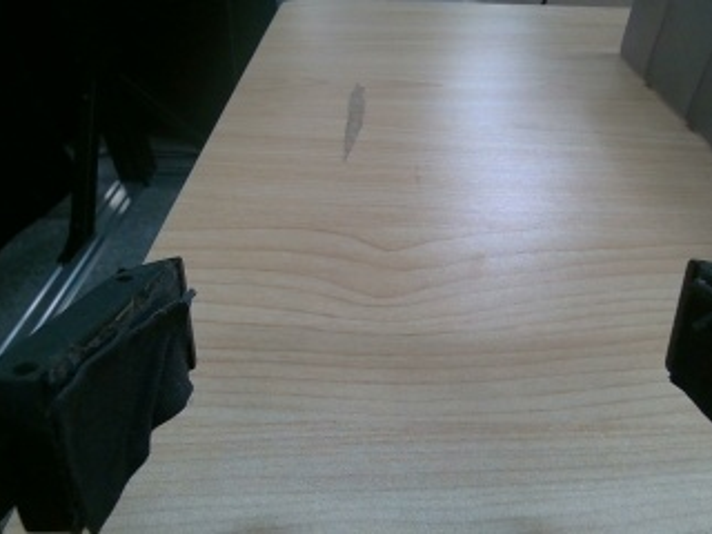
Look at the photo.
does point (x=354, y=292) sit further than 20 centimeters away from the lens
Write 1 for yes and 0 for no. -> 0
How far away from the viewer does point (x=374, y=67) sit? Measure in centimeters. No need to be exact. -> 32 centimeters
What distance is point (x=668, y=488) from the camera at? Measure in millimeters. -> 119 millimeters
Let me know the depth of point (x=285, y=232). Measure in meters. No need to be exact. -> 0.20 meters
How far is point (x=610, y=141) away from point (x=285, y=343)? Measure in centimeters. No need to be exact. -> 21 centimeters
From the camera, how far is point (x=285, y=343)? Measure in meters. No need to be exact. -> 0.15 meters
